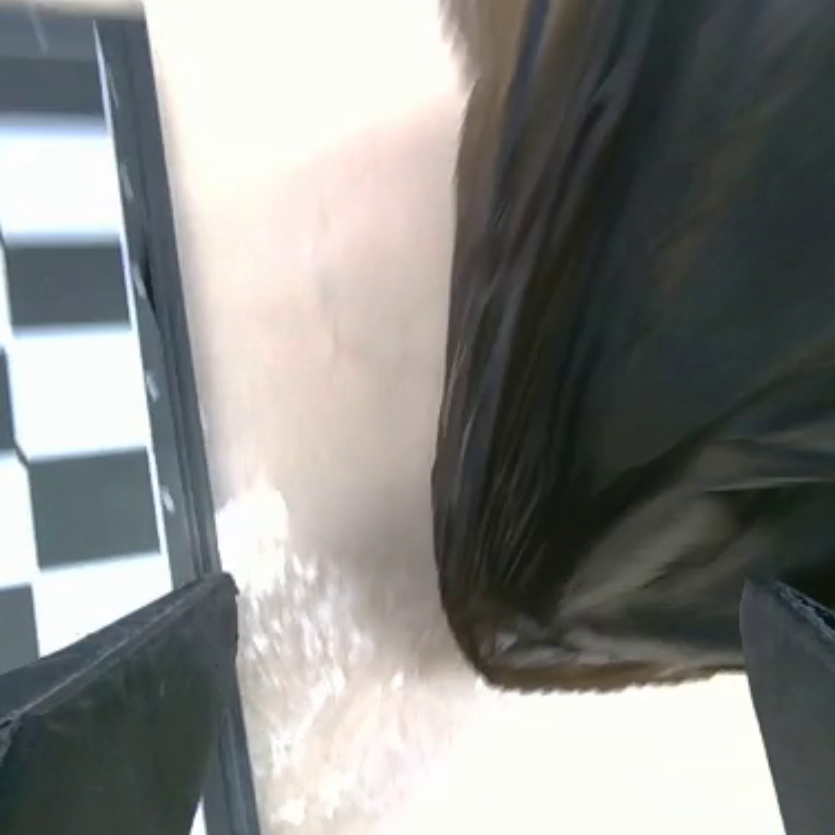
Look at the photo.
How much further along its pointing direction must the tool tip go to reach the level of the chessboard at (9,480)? 8.4 cm
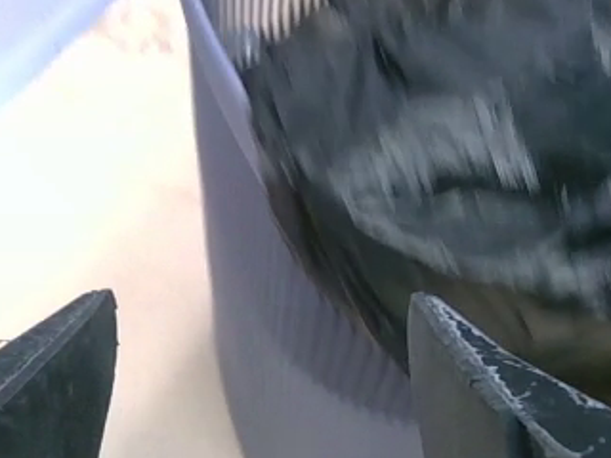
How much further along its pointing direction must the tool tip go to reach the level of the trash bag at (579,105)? 8.2 cm
